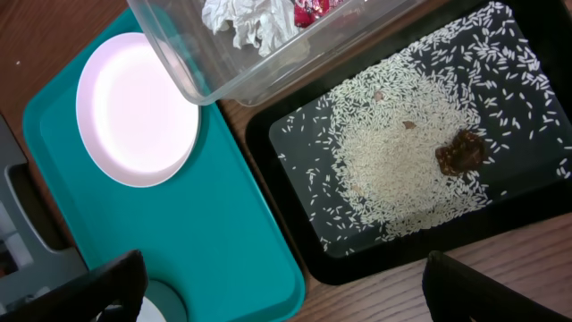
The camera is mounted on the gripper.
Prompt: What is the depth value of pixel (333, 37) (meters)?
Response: Around 0.262 meters.

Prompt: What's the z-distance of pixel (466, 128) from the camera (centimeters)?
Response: Around 26.3 centimeters.

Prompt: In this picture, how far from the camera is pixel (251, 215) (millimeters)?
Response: Around 341 millimeters.

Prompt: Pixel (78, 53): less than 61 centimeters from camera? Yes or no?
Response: Yes.

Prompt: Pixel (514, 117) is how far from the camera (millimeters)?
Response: Around 251 millimeters.

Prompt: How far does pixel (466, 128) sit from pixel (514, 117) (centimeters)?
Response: Around 3.7 centimeters.

